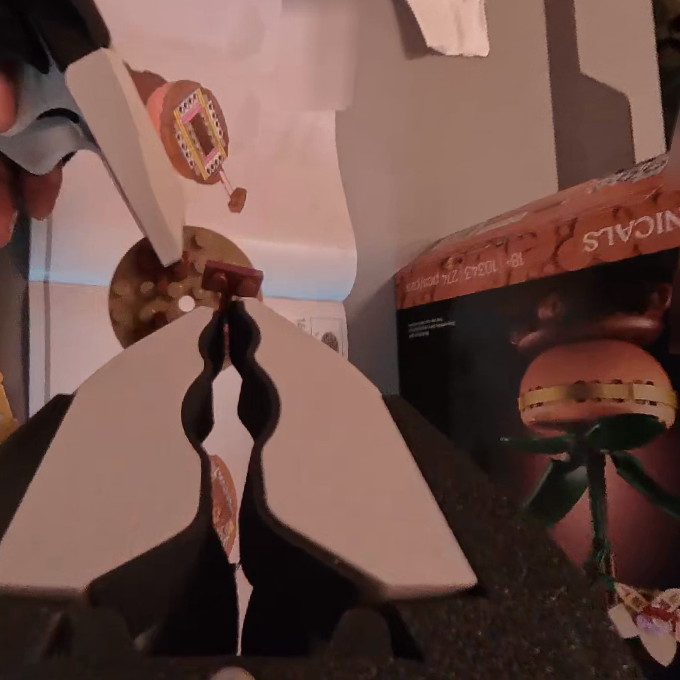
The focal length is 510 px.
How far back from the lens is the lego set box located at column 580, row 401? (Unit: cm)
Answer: 25.3 cm
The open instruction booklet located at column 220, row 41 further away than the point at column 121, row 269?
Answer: yes
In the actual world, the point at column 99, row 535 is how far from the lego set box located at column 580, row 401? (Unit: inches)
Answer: 9.2 in
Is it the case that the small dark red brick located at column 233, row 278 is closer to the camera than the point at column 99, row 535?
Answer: no
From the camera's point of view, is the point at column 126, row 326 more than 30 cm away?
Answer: no
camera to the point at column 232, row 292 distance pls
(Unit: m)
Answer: 0.148 m
